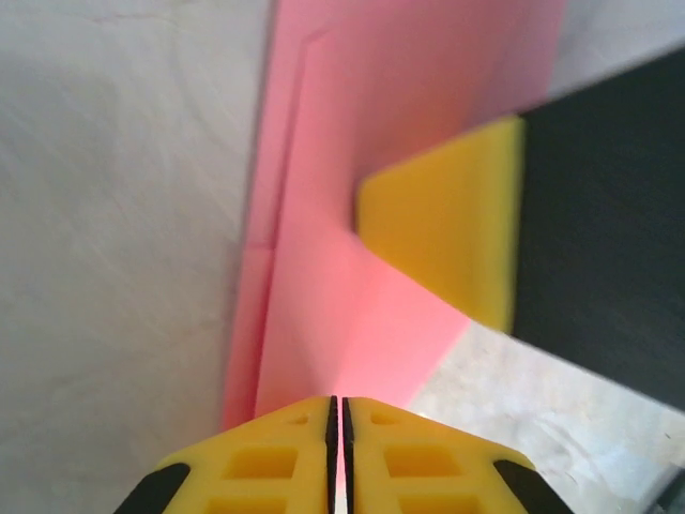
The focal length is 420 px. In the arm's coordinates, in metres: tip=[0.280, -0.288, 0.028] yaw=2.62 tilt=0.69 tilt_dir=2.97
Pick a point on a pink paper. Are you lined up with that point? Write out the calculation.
Pink paper: pixel (402, 74)
Where the gripper would land if lowered straight down: (311, 396)
Error right in the picture ~ 0.025 m
Error up in the picture ~ 0.074 m
Picture right, in the arm's axes = (cos(yaw), sin(yaw)) = (cos(2.62), sin(2.62)) = (-0.867, 0.498)
Picture up, in the arm's axes = (-sin(yaw), cos(yaw)) = (-0.498, -0.867)
Move = error right * picture right + error up * picture up = 0.025 * (-0.867, 0.498) + 0.074 * (-0.498, -0.867) = (-0.059, -0.052) m
Target = tip + move = (0.280, -0.288) + (-0.059, -0.052) = (0.221, -0.340) m
Length of the move = sqrt((-0.059)**2 + (-0.052)**2) = 0.079 m
Lined up (within 0.02 m)? 0.079 >= 0.02, so no
